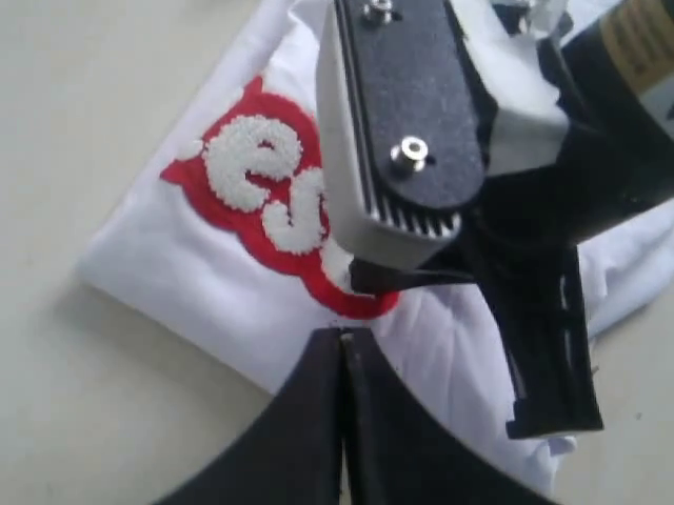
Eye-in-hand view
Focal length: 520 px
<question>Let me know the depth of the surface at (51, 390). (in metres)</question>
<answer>0.206 metres</answer>
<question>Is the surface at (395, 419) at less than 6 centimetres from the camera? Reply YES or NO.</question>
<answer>NO</answer>
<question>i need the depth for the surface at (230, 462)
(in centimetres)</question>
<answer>6.8 centimetres</answer>
